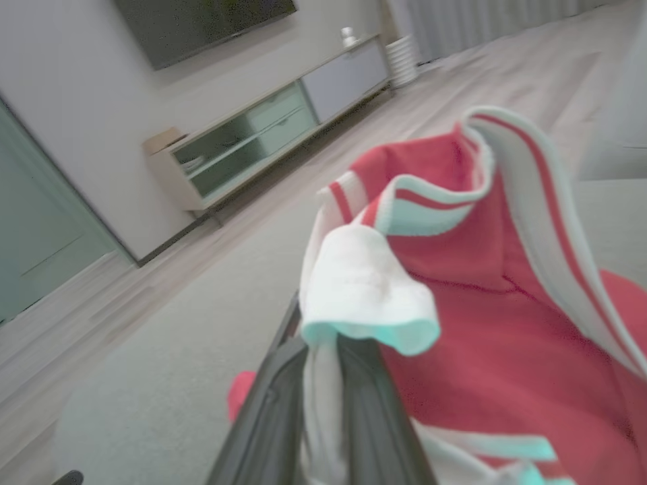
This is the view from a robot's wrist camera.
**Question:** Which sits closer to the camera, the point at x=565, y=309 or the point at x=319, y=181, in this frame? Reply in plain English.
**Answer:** Looks like the point at x=565, y=309.

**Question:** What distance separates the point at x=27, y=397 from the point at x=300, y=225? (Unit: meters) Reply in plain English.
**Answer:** Straight line: 1.5 m.

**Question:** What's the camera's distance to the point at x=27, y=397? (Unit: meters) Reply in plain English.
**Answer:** Around 1.3 m.

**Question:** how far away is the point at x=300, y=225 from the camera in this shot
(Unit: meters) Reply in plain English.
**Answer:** It's 0.5 m away.

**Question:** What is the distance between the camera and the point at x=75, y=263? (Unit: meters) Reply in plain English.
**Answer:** Close to 2.2 m.

